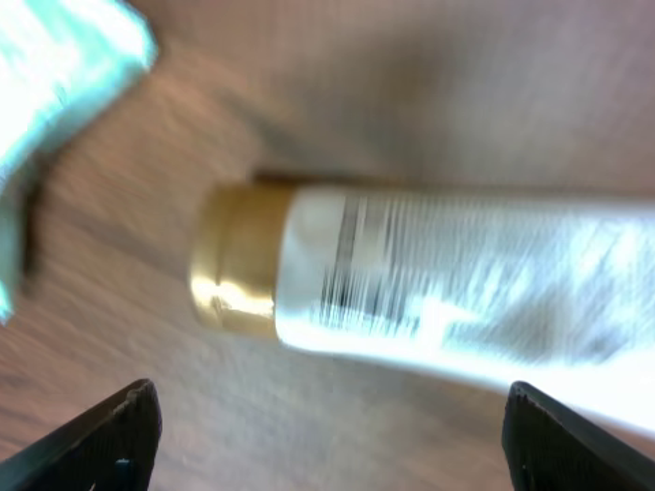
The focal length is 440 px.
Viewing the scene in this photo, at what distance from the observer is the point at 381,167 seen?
14.9 cm

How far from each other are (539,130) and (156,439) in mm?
137

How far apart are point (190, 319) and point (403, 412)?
9.1 centimetres

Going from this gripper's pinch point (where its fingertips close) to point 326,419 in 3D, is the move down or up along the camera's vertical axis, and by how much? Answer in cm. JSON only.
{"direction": "down", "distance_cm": 3.6}

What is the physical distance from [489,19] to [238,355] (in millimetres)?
148

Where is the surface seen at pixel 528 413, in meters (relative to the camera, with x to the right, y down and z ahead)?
(0.038, 0.032, 0.083)

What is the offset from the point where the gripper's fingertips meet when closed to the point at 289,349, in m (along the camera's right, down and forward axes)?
(-0.015, 0.006, 0.078)

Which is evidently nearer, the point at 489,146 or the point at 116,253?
the point at 489,146

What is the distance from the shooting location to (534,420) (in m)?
0.081

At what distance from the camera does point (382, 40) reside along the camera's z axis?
13.9 centimetres

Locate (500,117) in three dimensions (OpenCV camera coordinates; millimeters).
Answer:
(55, -40, 139)

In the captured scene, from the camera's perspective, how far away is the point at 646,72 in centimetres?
12.9

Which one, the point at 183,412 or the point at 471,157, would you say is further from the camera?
the point at 183,412

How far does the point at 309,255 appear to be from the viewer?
0.370 ft

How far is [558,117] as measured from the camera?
136 mm

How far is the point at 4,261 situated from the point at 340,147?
0.435ft

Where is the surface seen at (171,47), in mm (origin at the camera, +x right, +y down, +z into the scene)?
(-54, -68, 152)

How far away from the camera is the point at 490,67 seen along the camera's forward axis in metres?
0.136

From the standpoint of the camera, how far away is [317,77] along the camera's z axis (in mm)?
145

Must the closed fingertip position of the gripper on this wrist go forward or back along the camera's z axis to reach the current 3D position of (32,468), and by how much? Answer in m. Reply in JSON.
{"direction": "back", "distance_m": 0.035}

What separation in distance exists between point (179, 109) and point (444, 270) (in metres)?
0.109

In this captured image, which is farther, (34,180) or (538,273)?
(34,180)

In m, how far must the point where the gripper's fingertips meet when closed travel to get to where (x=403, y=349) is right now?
0.025

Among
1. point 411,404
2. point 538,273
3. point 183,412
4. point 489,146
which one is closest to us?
point 538,273

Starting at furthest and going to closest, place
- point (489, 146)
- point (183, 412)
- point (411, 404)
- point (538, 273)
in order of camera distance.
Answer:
1. point (183, 412)
2. point (411, 404)
3. point (489, 146)
4. point (538, 273)

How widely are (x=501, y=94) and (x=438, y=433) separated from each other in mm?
125

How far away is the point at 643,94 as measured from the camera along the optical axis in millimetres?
130
